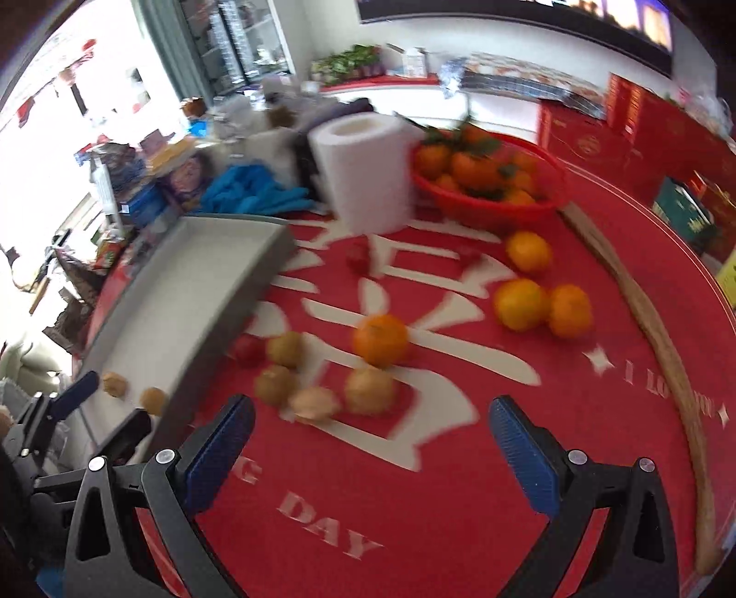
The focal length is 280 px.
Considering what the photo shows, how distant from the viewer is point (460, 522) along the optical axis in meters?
0.13

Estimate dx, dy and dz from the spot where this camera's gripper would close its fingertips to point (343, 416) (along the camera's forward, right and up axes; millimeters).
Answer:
(46, -19, -30)

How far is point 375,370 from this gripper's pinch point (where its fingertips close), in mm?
38

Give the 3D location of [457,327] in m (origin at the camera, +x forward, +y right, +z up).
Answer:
(0.196, 0.062, -0.010)

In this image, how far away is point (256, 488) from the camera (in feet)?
0.51

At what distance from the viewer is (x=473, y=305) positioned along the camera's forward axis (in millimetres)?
204

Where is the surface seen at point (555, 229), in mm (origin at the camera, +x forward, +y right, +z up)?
(233, 186, 85)

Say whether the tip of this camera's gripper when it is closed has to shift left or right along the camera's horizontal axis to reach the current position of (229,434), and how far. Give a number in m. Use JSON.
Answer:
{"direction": "left", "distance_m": 0.051}

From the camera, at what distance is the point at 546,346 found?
175 millimetres

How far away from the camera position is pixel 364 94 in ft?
4.32

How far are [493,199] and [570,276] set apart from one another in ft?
0.32

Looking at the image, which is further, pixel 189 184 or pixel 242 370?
pixel 189 184

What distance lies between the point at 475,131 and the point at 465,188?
62 millimetres

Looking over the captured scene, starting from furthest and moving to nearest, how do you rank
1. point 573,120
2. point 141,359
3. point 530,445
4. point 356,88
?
point 356,88 → point 573,120 → point 141,359 → point 530,445

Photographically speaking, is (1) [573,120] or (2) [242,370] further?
(1) [573,120]

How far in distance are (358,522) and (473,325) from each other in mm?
153

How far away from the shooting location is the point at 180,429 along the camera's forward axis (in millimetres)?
177

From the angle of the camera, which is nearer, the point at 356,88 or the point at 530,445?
the point at 530,445

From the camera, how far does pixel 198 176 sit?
30.5cm

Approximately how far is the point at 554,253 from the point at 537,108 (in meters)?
1.36

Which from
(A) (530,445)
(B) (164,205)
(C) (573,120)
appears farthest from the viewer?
(C) (573,120)

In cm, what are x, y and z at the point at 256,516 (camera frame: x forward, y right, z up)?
(14.3, -7.6, -13.4)

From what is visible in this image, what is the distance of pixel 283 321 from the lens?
227 mm

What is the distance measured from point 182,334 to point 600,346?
14.61 inches

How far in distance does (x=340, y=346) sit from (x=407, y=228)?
13.3cm

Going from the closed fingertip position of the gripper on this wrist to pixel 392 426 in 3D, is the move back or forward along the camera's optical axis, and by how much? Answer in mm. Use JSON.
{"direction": "forward", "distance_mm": 38}

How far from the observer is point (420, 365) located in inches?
7.32
